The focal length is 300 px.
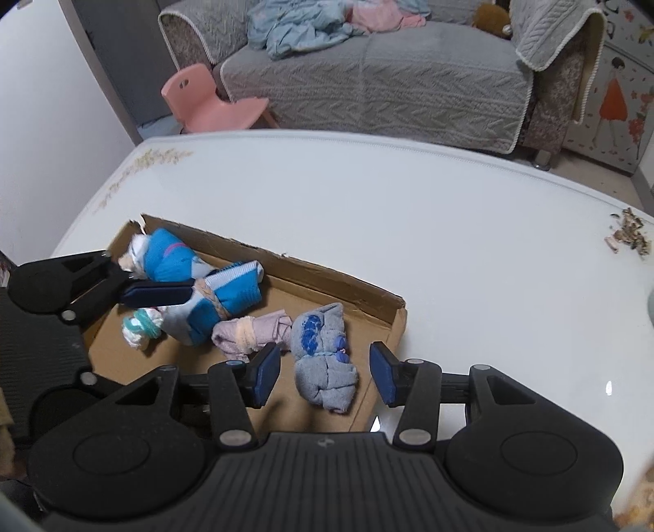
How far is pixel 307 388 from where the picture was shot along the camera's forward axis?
18.4 centimetres

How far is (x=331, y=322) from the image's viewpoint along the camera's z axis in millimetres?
199

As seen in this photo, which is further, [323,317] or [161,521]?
[323,317]

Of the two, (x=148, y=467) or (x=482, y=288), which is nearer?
(x=148, y=467)

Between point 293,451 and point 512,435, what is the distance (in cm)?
4.7

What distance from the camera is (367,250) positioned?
9.86 inches

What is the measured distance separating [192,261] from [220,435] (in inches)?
7.99

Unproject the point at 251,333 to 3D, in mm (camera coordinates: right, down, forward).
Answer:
(-58, 32, 210)

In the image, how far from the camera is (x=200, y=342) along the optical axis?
0.22 meters

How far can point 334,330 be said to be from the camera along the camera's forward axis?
0.20m

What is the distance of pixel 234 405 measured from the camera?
0.07m

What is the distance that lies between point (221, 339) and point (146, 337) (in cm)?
8.2

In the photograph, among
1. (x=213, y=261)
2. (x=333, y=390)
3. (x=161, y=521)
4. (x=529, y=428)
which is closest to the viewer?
(x=161, y=521)

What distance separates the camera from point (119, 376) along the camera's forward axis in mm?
230

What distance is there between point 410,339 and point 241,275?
133 mm

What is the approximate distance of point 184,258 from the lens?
0.756ft

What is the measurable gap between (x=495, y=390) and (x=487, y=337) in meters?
0.13

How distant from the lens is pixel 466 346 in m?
0.19

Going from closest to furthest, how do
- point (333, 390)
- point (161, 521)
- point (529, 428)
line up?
1. point (161, 521)
2. point (529, 428)
3. point (333, 390)

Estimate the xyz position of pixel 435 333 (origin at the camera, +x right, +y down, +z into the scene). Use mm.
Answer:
(73, 31, 204)

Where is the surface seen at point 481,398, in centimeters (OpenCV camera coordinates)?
(4.0, 2.9, 7.1)

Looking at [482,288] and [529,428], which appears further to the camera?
[482,288]

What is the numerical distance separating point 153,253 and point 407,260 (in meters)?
0.22
